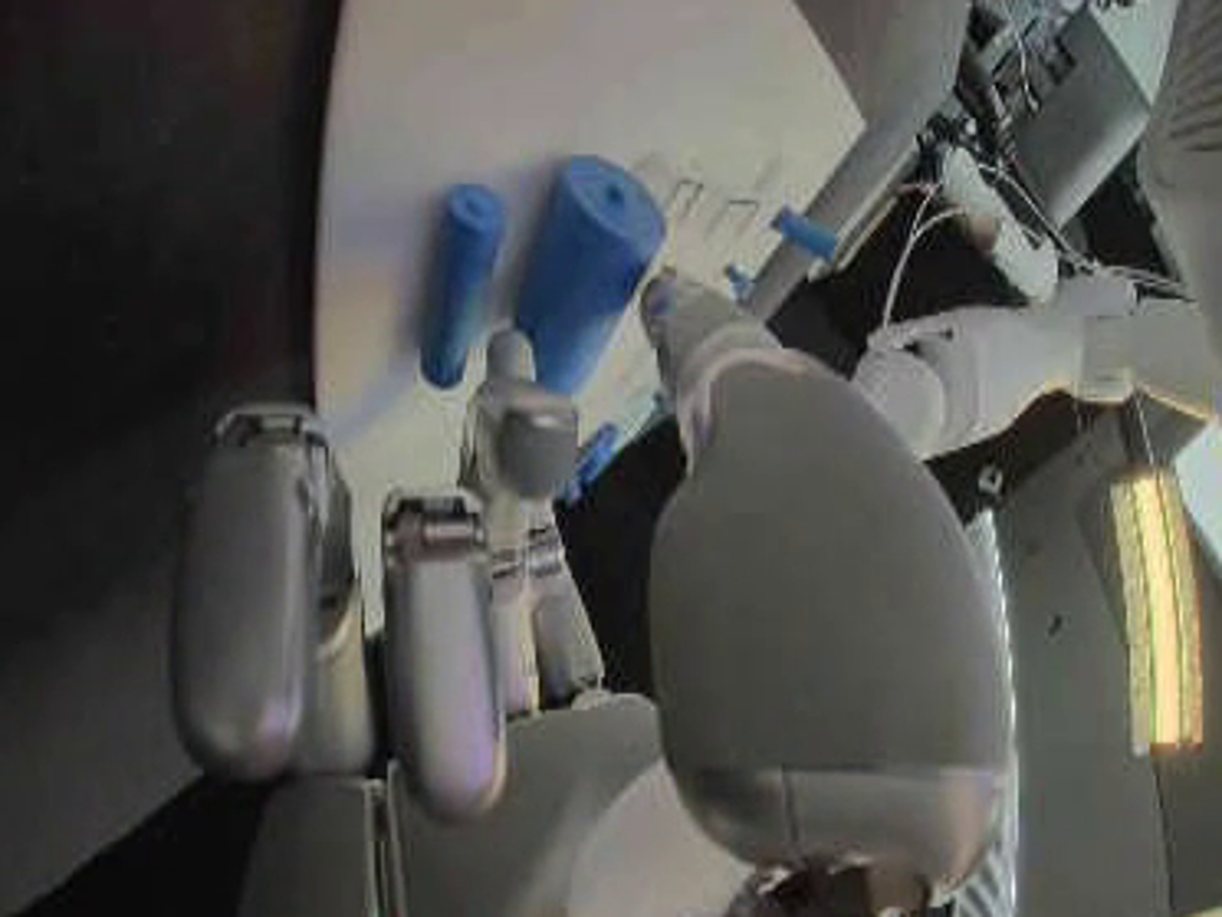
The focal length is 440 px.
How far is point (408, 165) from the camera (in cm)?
8.2
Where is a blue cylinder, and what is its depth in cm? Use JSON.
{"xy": [599, 235], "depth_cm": 10.5}
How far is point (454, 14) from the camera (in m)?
0.065
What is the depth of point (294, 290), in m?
0.084
